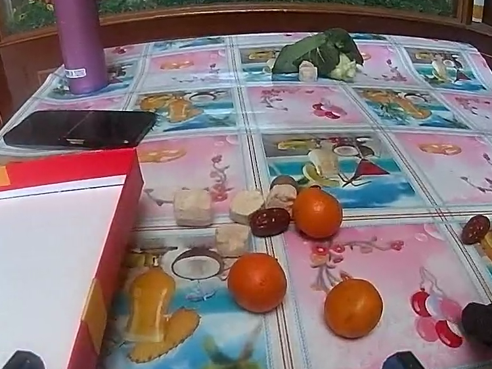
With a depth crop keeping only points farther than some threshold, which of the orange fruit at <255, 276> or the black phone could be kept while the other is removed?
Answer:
The black phone.
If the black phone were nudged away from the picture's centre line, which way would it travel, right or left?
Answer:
Left.
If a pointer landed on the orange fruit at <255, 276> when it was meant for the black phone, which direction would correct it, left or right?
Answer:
Left.
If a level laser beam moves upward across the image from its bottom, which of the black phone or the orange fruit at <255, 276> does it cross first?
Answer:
The orange fruit.
